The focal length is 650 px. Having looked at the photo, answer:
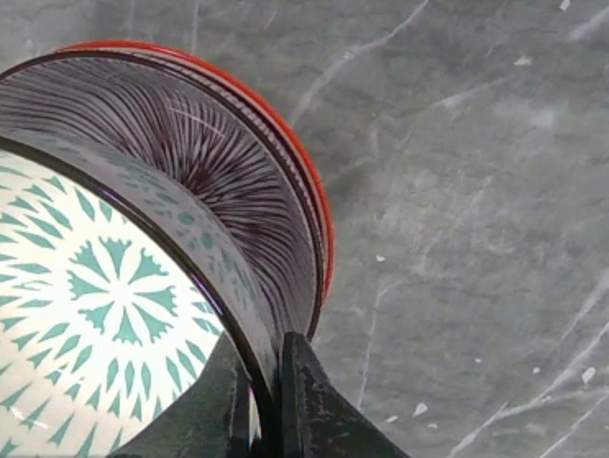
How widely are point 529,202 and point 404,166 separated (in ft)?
0.15

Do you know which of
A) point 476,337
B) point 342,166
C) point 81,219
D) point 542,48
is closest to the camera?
point 81,219

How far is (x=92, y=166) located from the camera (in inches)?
4.27

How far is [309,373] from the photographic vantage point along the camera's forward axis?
0.374 feet

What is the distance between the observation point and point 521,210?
0.766ft

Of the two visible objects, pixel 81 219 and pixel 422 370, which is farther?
pixel 422 370

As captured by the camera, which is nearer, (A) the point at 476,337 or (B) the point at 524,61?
(B) the point at 524,61

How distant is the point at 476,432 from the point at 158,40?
0.20 metres

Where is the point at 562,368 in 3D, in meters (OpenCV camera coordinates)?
(0.102, 0.055, 0.256)

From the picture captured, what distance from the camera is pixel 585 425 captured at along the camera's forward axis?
265 mm

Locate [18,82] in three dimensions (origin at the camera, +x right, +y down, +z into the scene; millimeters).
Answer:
(-70, -36, 157)

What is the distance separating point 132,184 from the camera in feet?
0.36

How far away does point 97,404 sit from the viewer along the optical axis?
0.17m

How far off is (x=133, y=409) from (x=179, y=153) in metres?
0.07

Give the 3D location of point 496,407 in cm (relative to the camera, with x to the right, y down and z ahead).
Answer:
(8.0, 7.4, 26.7)

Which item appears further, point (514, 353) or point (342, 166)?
point (514, 353)

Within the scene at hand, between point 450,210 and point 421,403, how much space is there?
0.283ft

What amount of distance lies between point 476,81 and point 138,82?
118 mm

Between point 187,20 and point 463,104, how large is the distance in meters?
0.10

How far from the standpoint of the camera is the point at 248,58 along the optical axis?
22.3 centimetres

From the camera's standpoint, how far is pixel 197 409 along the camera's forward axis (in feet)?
0.31

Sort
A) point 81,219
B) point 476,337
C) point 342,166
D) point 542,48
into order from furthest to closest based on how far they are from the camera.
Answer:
point 476,337 → point 342,166 → point 542,48 → point 81,219

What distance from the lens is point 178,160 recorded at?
0.15m
